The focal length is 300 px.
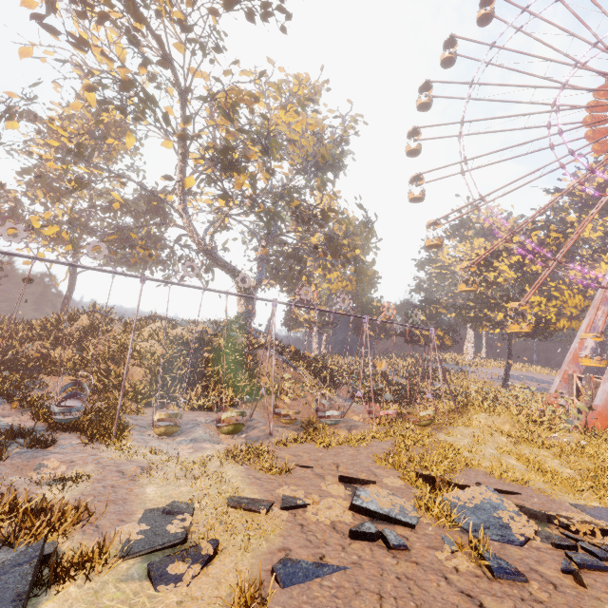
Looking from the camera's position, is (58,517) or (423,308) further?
(423,308)

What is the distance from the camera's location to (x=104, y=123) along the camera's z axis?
3966cm

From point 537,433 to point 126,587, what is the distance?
2063 cm

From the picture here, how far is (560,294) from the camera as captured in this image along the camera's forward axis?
33094 mm

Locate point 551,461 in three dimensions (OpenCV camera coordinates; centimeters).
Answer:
(1108, 704, 1361)

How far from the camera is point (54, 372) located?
786 inches

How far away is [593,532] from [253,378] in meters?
16.9

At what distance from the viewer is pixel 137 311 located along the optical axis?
12.1m

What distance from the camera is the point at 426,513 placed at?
802 centimetres

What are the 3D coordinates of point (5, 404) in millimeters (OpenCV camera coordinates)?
(-12861, 4314, 13086)

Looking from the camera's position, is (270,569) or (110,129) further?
(110,129)

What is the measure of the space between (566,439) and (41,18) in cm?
3420

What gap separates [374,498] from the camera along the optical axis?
8.34m

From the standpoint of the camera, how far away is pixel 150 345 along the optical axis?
19.6 metres

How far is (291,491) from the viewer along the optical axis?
838 centimetres

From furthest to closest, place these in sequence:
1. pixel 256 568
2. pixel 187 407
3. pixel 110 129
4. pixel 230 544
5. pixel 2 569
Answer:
pixel 110 129, pixel 187 407, pixel 230 544, pixel 256 568, pixel 2 569

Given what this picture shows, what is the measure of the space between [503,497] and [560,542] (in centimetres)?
247

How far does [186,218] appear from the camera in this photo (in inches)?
961

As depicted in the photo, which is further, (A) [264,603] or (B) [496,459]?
(B) [496,459]

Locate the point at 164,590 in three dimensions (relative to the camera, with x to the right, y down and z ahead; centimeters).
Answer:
(-219, 450, 478)

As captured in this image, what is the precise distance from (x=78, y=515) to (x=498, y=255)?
1670 inches

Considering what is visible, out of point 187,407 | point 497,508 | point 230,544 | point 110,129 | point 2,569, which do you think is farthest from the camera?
point 110,129

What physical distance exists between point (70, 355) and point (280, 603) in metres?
22.2
